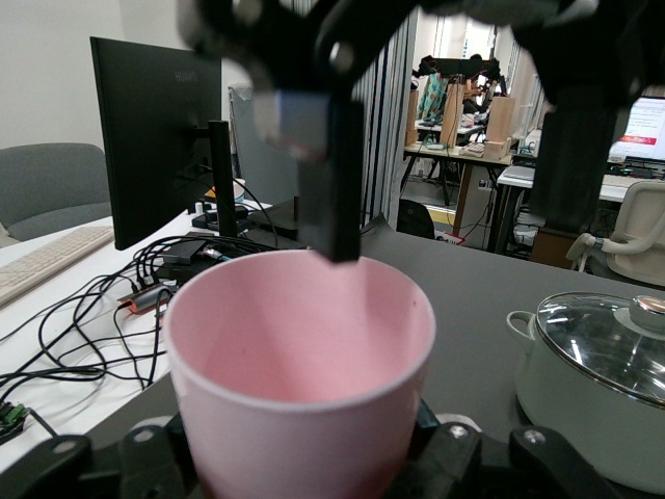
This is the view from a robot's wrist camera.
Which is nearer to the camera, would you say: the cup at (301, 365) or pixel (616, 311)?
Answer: cup at (301, 365)
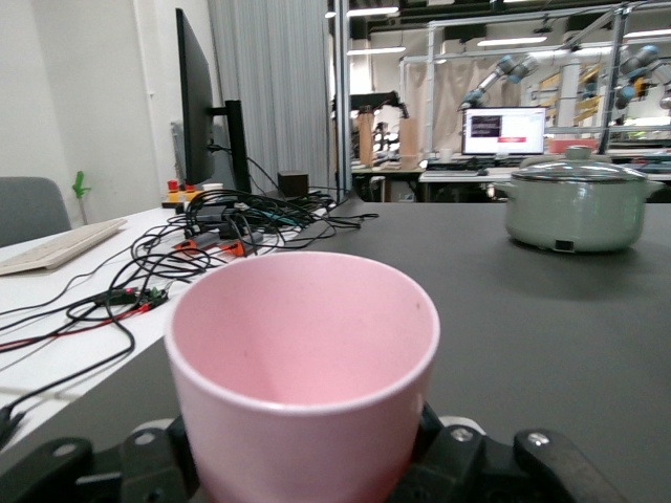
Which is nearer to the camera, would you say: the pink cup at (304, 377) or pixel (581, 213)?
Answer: pink cup at (304, 377)
